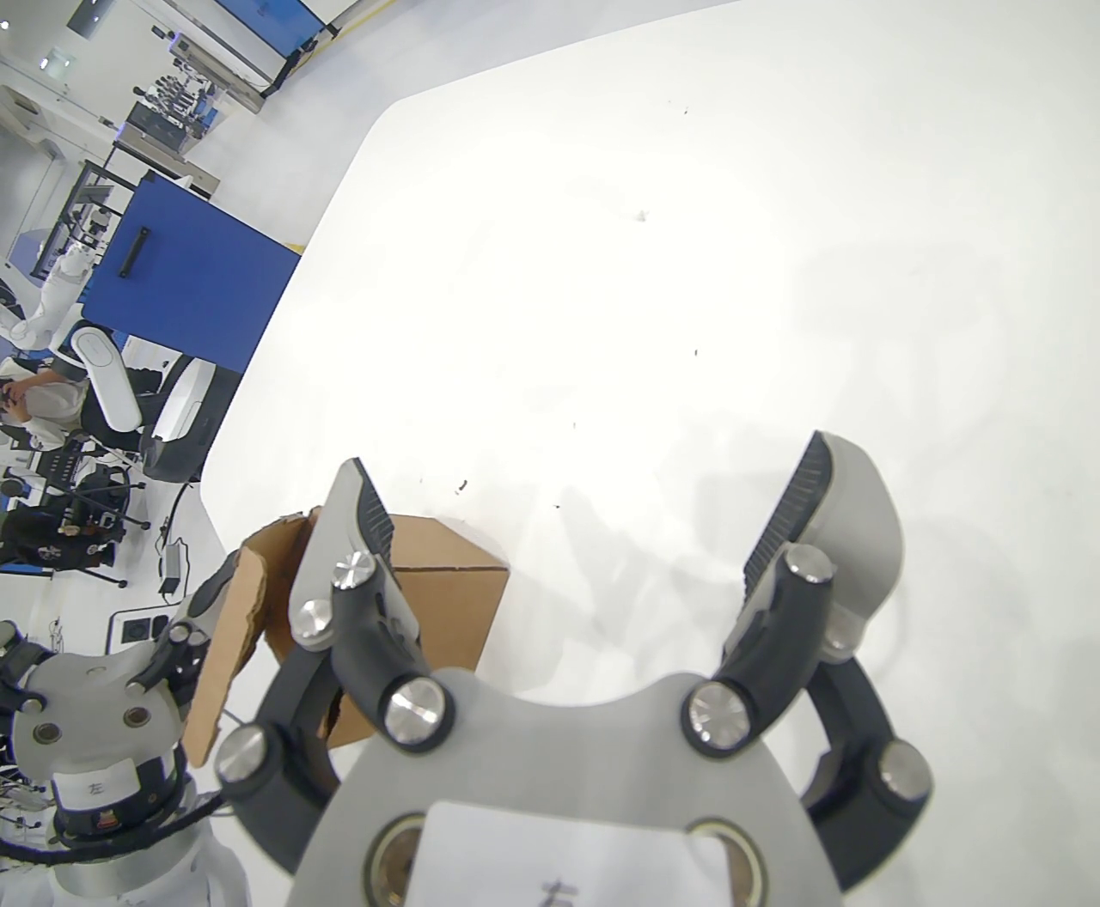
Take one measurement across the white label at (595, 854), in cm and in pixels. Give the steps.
Real size ~ 3.4 cm
Edges: (417, 854), (724, 854)
Size in the image = 724 - 417 = 307 px
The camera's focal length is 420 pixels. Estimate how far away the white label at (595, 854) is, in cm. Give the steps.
Distance from the camera = focal length * real size / size in the image = 420 * 3.4 / 307 = 4.7 cm
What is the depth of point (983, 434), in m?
0.145
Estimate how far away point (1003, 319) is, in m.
0.149
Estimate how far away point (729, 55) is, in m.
0.262
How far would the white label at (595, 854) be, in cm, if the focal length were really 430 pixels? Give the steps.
Distance from the camera = focal length * real size / size in the image = 430 * 3.4 / 307 = 4.8 cm
